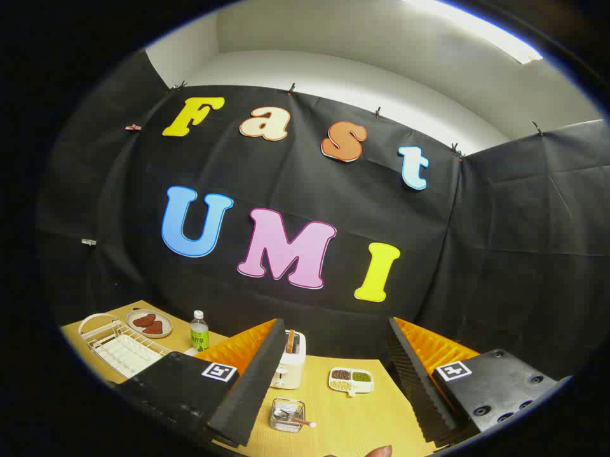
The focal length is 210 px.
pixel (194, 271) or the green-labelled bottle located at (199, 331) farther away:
Pixel (194, 271).
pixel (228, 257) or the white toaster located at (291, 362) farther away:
Pixel (228, 257).
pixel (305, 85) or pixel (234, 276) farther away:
Pixel (305, 85).
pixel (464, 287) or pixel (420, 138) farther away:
Pixel (420, 138).
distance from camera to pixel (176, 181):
0.791m.
